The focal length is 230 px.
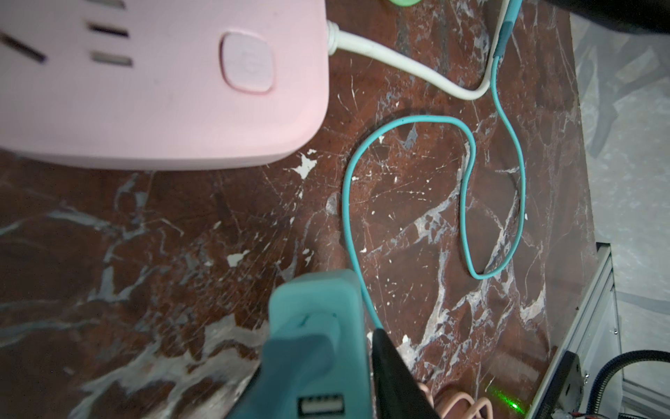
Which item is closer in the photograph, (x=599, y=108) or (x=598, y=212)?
(x=599, y=108)

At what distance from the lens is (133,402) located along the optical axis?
8.3 centimetres

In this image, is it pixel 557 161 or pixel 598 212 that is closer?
pixel 557 161

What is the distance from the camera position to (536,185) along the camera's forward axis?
9.80 inches

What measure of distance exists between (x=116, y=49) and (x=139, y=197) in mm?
44

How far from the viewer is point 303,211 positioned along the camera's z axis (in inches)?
4.50

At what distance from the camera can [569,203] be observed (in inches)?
11.81

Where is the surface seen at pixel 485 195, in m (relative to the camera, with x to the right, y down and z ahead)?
(0.129, -0.010, 0.198)

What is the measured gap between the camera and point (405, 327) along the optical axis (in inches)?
5.98

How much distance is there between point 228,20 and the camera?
69 millimetres

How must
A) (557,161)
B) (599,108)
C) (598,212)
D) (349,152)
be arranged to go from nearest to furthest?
(349,152) < (557,161) < (599,108) < (598,212)

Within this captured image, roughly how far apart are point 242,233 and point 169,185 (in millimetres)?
31

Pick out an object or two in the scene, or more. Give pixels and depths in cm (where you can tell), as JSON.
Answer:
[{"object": "loose teal plug", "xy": [315, 304]}, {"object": "marble table", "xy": [145, 253], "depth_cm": 8.4}]

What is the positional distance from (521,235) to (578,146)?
0.192 meters

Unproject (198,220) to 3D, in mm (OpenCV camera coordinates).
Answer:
(-53, 4, 92)

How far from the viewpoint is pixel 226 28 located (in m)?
0.069

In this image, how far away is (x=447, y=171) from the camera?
17.1 centimetres

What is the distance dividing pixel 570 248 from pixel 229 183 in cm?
41.5
